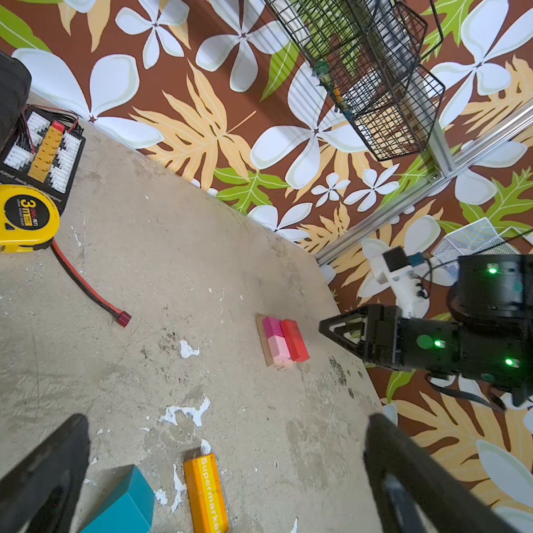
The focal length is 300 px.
the teal block seen at (124, 515) distance along gripper axis (cm) = 5
the orange block seen at (198, 480) distance (gripper tips) (cm) = 22
vertical error from the gripper's centerline to the teal block seen at (124, 515), wrist view (cm; count up as positive) = -15
left/right shift for the teal block seen at (124, 515) (cm; positive means right) = -7
